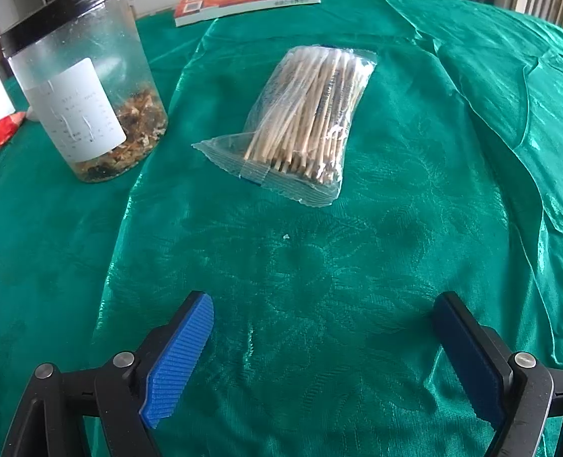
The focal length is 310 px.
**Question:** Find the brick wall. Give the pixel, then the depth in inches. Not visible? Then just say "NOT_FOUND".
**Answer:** NOT_FOUND

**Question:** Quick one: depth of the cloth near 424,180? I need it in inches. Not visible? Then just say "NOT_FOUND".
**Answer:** About 6.2 inches.

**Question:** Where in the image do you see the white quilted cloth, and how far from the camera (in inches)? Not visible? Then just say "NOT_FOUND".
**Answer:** NOT_FOUND

